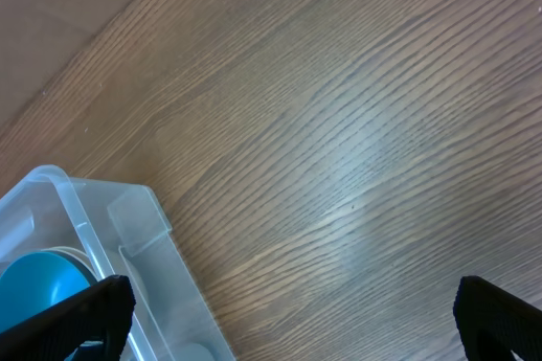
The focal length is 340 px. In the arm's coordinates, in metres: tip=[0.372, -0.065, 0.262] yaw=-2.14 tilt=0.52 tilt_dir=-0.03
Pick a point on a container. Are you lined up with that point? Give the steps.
Container: at (6, 231)
Going straight down, the gripper lands at: (362, 208)
Error right in the picture ≈ -0.375 m
Error up in the picture ≈ -0.031 m
Picture right, in the arm's axes = (cos(yaw), sin(yaw)) = (cos(-2.14), sin(-2.14)) = (-0.539, -0.842)
Picture up, in the arm's axes = (-sin(yaw), cos(yaw)) = (0.842, -0.539)
Move = error right × picture right + error up × picture up = -0.375 × (-0.539, -0.842) + (-0.031) × (0.842, -0.539) = (0.176, 0.332) m
Target = tip + move = (0.372, -0.065) + (0.176, 0.332) = (0.548, 0.267) m
Length of the move = √(0.176² + 0.332²) = 0.376 m
Lined up (within 0.02 m)? 0.376 ≥ 0.02, so no
